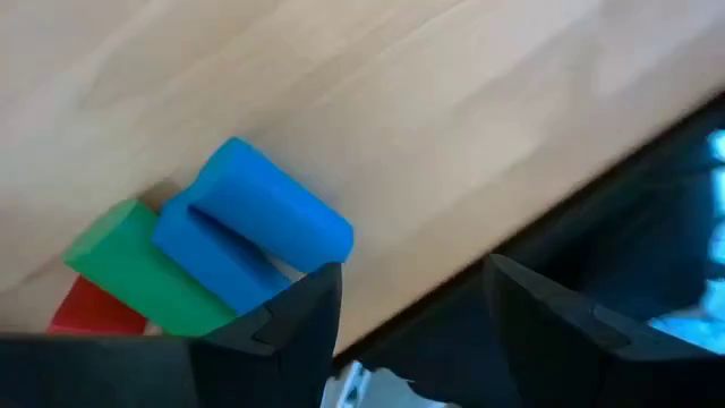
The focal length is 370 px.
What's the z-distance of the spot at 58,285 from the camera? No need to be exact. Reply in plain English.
16 centimeters, roughly.
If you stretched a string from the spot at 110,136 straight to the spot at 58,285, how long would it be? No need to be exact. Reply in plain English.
7 centimeters
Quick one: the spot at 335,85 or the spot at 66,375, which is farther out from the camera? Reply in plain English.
The spot at 335,85 is farther.
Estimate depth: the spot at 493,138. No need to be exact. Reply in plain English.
I'd estimate 19 centimeters.
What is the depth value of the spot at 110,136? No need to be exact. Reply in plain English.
Somewhere near 14 centimeters.
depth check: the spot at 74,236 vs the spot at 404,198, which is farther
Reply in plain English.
the spot at 404,198
